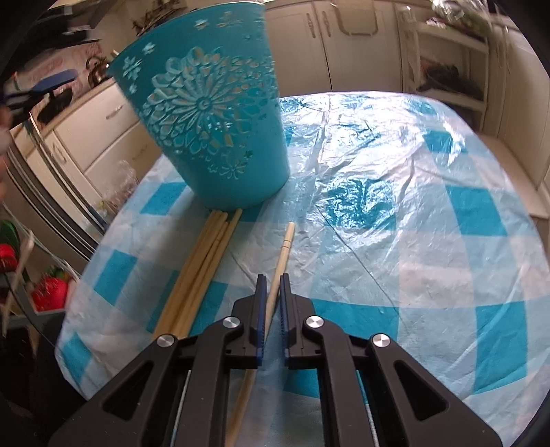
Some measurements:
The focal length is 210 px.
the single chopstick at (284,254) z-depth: 14.2 cm
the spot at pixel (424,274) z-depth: 10.6 cm
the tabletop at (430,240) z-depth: 11.8 cm
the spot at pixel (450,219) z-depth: 12.1 cm
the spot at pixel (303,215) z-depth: 16.2 cm
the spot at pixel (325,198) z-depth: 16.7 cm
